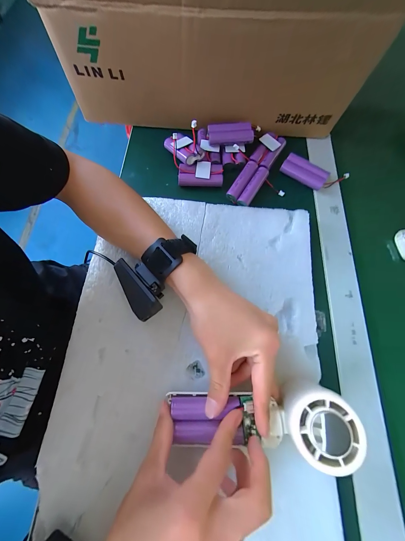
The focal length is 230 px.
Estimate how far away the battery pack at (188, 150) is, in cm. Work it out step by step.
Edges: (167, 137), (195, 163)
True size ≈ 5.8 cm
Size in the image = √((195 - 167)² + (163 - 137)²) = 38 px
Distance from the camera = focal length × true size / size in the image = 230 × 5.8 / 38 = 35.1 cm
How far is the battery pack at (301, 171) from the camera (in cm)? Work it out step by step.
Edges: (284, 160), (326, 183)
True size ≈ 7.3 cm
Size in the image = √((326 - 284)² + (183 - 160)²) = 48 px
Distance from the camera = focal length × true size / size in the image = 230 × 7.3 / 48 = 35.0 cm
